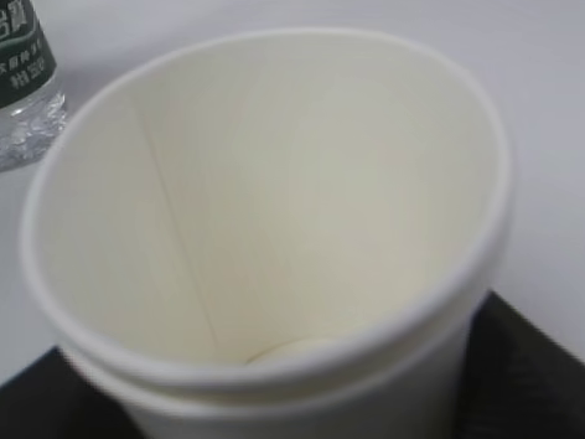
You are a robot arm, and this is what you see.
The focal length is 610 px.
Prompt: How much more remote from the camera is pixel [567, 4] than pixel [571, 104], in millimeters?
Response: 72 mm

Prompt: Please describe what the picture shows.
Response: A white cup is seen close up between dark gripper fingers above a pale surface, with part of a clear bottle with a green label at the upper left.

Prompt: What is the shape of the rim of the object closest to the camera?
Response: Round.

Prompt: Find the real distance, not the image one, between pixel [19, 216] and pixel [571, 104]. (Unit: millimeters)
Response: 222 mm

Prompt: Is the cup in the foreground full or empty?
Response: It appears empty.

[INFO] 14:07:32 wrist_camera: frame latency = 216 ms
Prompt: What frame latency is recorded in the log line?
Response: The recorded frame latency is 216 ms.

Prompt: Measure how far the empty cup at [278, 222] and pixel [501, 429] are from each other. (Unit: millimeters)
Response: 63 mm

Prompt: How far does the camera sit from the empty cup at [278, 222], in millimeters?
Response: 135 mm

